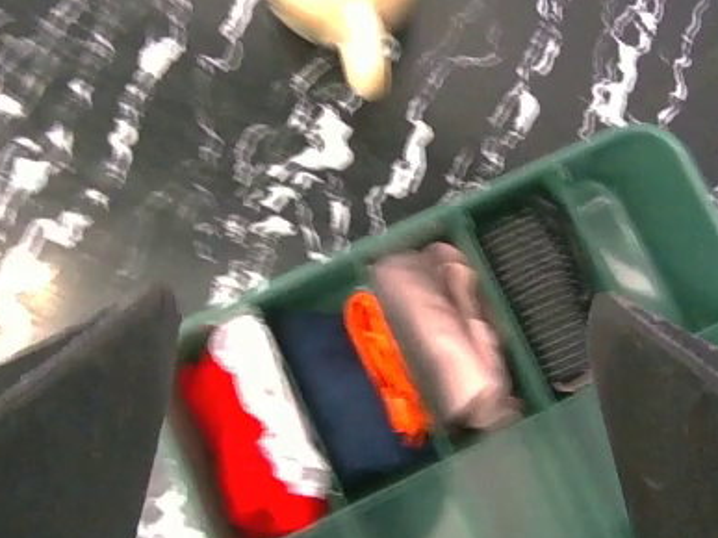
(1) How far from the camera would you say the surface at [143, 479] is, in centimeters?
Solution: approximately 13.4 centimeters
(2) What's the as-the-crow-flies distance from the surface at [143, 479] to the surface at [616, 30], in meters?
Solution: approximately 0.447 meters
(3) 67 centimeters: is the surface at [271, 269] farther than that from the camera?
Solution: no
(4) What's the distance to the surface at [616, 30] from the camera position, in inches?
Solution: approximately 18.6 inches
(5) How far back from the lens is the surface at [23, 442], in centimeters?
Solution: approximately 9.1 centimeters
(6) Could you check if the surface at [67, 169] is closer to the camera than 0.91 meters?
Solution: yes
